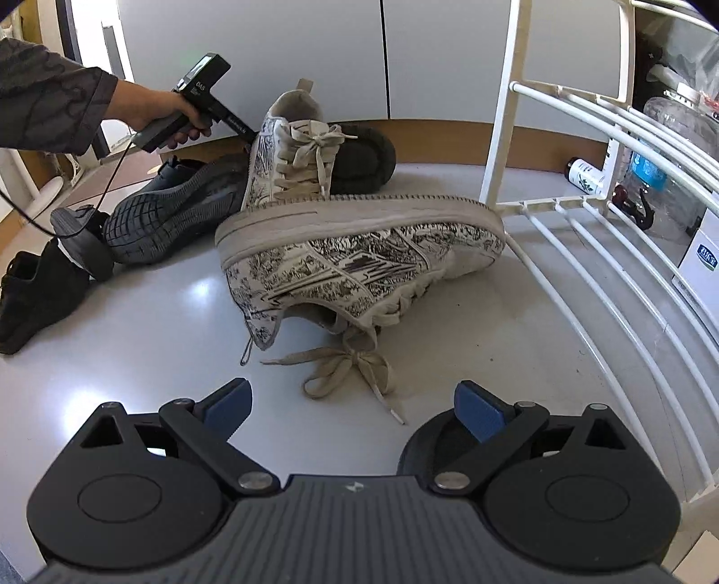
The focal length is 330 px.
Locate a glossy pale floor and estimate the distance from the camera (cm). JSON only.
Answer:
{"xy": [135, 342], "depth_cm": 33.9}

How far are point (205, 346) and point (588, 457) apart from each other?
348 mm

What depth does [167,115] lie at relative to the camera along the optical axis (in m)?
0.365

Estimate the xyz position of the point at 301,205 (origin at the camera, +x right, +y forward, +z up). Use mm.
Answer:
(-44, 251, 79)

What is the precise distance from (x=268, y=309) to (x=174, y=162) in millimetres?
448

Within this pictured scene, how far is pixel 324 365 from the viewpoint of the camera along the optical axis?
11.83 inches

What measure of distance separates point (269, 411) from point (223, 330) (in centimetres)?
11.5

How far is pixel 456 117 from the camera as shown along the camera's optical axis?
0.511 metres

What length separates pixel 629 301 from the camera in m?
0.318

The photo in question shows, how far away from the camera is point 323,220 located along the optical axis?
0.249 metres

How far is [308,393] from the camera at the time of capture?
0.283 m

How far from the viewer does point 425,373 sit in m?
0.292

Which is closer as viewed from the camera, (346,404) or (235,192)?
(346,404)

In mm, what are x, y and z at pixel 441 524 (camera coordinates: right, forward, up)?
(14, 44, -35)

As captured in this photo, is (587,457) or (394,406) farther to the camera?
(394,406)

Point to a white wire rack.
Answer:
(607, 251)

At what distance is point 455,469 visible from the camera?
0.059 metres

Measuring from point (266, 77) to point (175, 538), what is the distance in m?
0.631

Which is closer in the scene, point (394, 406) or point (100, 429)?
point (100, 429)
